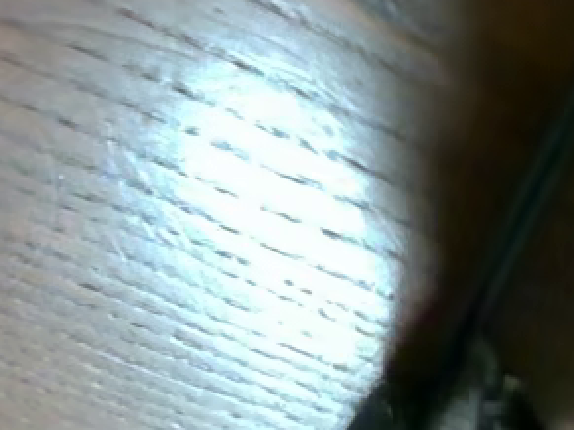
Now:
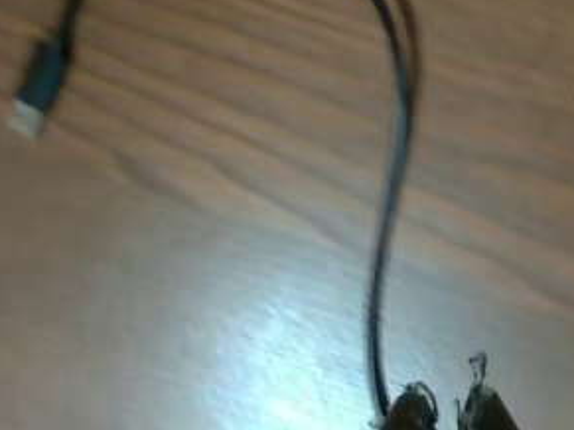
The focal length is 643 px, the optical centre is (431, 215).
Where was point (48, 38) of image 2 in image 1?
out of view
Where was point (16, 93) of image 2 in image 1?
out of view
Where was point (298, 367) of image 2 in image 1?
[235, 365]
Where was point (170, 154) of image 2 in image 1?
out of view
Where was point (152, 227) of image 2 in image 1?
out of view
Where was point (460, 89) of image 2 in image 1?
out of view
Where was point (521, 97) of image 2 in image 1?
out of view
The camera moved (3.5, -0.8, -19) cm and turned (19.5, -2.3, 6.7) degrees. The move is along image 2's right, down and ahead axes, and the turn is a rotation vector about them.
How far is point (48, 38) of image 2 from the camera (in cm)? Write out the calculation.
Same point in image 1: out of view, so can't triangulate
Depth ≈ 26.4 cm
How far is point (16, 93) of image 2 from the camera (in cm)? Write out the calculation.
Same point in image 1: out of view, so can't triangulate
Depth ≈ 26.9 cm
